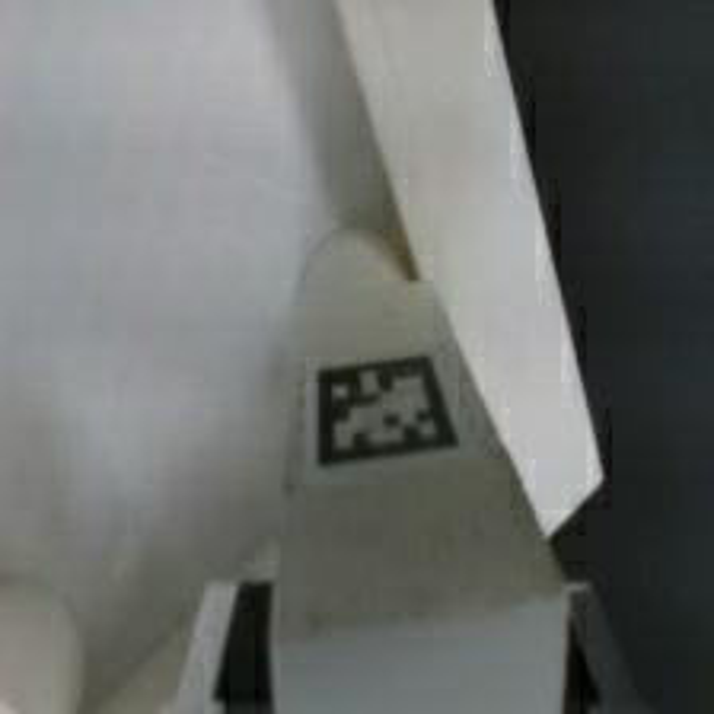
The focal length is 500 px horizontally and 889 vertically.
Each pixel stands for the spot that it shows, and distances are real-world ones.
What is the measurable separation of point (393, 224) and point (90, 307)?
0.269 ft

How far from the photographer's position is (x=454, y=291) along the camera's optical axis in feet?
0.379

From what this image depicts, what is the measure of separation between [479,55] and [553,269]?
3.3 centimetres

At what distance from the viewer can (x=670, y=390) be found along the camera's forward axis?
16.1 cm

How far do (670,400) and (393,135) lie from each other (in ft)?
0.370

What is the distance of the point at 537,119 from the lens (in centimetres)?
13.8

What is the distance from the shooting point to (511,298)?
0.385 feet

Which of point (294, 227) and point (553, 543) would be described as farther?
point (553, 543)

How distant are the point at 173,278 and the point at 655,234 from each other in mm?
138

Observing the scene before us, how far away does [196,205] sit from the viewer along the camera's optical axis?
13.2 cm

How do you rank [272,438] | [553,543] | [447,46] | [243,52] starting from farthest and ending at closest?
1. [553,543]
2. [272,438]
3. [243,52]
4. [447,46]

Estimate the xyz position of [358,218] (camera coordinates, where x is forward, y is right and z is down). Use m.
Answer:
(0.137, -0.001, -0.020)

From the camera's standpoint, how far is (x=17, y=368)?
137mm

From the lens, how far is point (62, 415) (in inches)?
5.54

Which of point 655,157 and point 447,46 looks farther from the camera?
point 655,157

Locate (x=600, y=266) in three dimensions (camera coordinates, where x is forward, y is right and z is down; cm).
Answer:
(14.9, 7.0, -1.4)

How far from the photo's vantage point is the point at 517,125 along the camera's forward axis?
10.9 cm

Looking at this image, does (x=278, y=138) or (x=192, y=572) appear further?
(x=192, y=572)

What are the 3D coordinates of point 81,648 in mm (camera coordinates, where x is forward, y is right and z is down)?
(156, -87, 52)

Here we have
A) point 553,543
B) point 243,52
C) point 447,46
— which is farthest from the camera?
point 553,543

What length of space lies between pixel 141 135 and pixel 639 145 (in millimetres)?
135

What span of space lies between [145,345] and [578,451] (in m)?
0.116

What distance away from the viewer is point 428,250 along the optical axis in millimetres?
113
